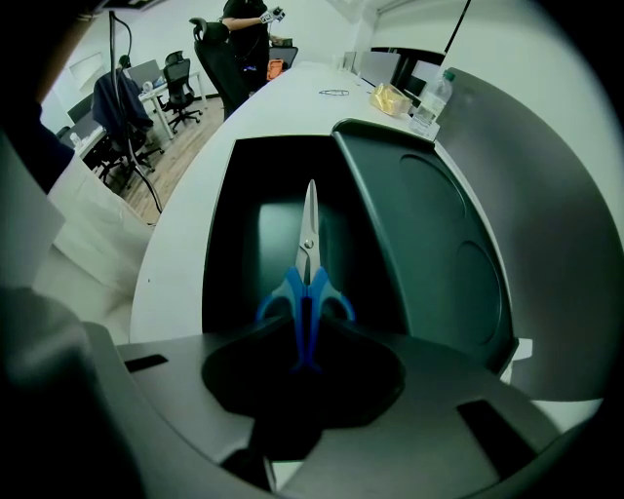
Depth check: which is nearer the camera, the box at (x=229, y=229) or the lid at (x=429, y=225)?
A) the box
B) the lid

B) the lid

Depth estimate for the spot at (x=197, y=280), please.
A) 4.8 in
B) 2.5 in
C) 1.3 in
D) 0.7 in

A) 4.8 in

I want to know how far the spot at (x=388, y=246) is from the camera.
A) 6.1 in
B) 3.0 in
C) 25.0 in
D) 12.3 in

B) 3.0 in

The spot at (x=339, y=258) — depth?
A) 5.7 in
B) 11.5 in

A) 5.7 in

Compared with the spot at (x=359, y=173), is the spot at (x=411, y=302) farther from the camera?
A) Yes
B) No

B) No

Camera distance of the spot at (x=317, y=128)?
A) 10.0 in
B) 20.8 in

A) 10.0 in

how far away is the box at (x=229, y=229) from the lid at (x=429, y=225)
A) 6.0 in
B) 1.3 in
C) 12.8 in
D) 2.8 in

A) 6.0 in

